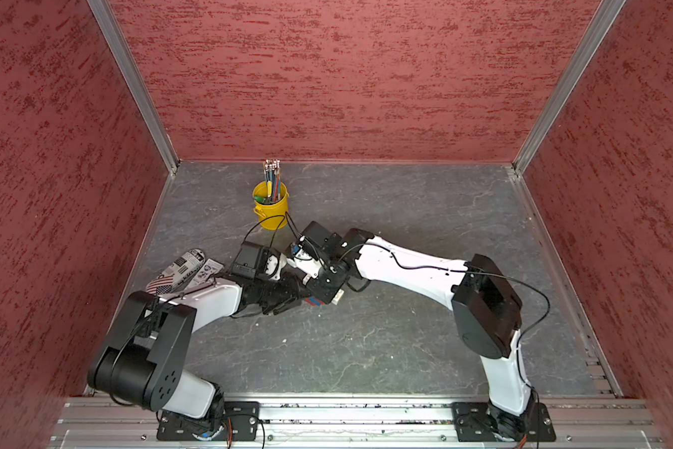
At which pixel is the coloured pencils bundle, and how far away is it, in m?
(273, 175), 0.975 m
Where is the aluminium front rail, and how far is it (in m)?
(289, 424), 0.766 m
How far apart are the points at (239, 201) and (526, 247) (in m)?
0.859
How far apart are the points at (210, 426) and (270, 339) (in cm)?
22.0
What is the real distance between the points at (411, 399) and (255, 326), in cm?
39.1
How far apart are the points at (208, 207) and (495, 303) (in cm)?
85.6
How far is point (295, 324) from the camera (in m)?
0.889
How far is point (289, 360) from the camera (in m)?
0.836
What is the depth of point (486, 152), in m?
1.235
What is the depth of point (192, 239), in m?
1.040
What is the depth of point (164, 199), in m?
1.200
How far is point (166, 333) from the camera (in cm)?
46.0
